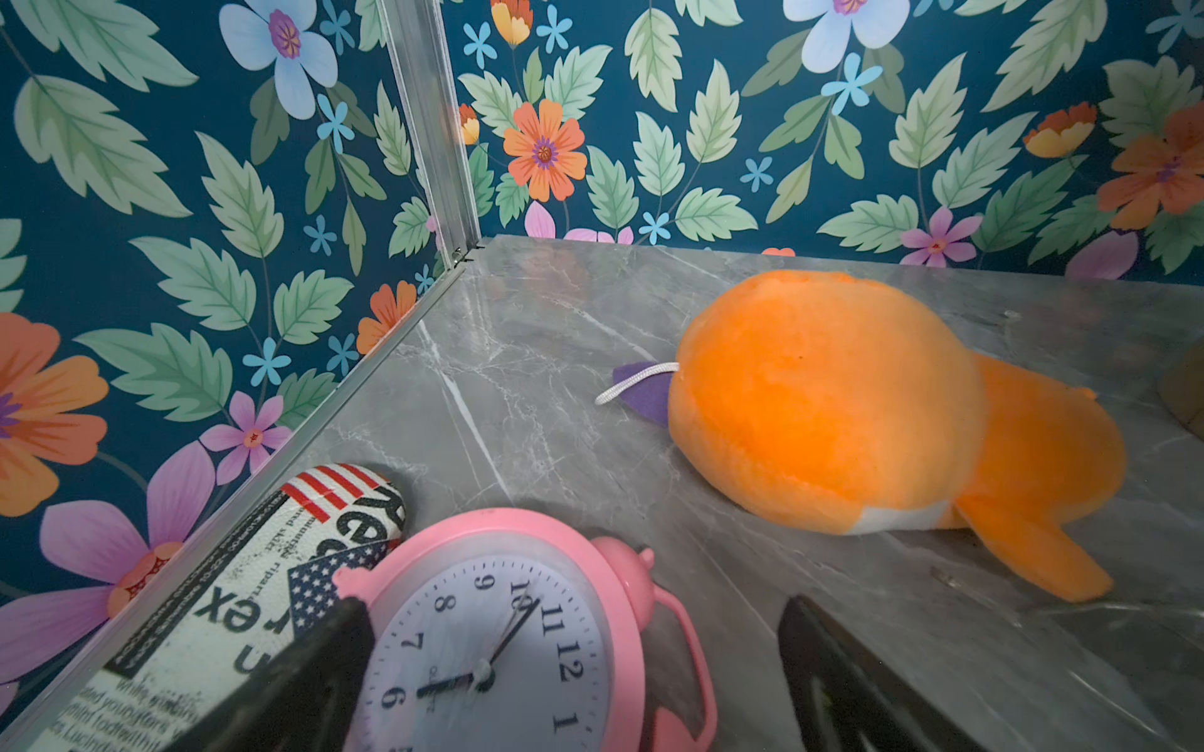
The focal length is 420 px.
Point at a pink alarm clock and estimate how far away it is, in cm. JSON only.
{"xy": [508, 606], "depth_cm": 15.3}
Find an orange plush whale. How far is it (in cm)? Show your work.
Location: (838, 413)
Endpoints: (848, 534), (911, 297)
Size in the image = sqrt((911 - 848)^2 + (534 - 297)^2) = 245 px
Actual size: about 9.1 cm
Distance = focal length * actual size / size in the image = 420 * 9.1 / 245 = 15.6 cm
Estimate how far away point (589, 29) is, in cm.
35.5
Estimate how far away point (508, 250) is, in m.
0.45
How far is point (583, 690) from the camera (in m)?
0.13
